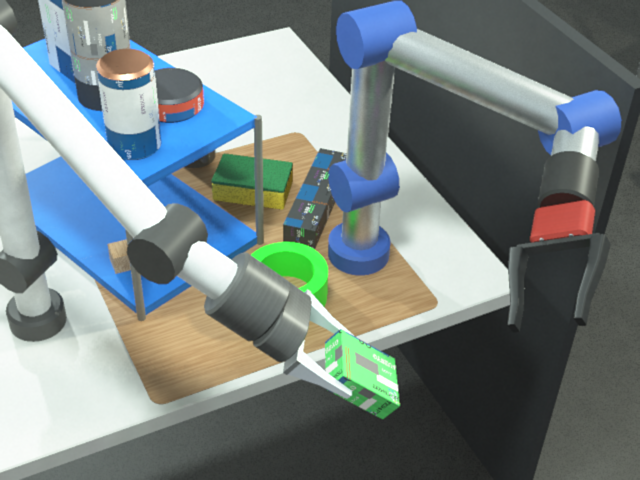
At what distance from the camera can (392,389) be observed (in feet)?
3.472

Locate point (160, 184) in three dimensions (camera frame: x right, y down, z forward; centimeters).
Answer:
(-24.2, -8.4, 150.9)

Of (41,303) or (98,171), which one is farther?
(41,303)

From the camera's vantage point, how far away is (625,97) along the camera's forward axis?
48.31 inches

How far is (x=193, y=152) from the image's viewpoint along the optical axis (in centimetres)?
123.3

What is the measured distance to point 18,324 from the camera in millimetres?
1264

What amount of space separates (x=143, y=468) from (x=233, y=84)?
73.2cm

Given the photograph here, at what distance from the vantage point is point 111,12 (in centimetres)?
120.8

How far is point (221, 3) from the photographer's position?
3.191 meters

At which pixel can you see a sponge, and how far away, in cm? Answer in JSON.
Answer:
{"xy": [241, 181], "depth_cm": 148.1}

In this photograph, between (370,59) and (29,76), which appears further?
(370,59)

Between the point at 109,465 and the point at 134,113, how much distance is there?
36.06 inches

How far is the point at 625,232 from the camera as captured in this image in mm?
2402

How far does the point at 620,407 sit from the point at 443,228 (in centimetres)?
76.0

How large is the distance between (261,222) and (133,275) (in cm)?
22.4

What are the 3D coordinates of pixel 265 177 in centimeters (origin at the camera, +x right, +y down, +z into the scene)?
(-8.2, -9.4, 149.0)

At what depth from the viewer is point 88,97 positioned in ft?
4.207

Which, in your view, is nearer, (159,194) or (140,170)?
(140,170)
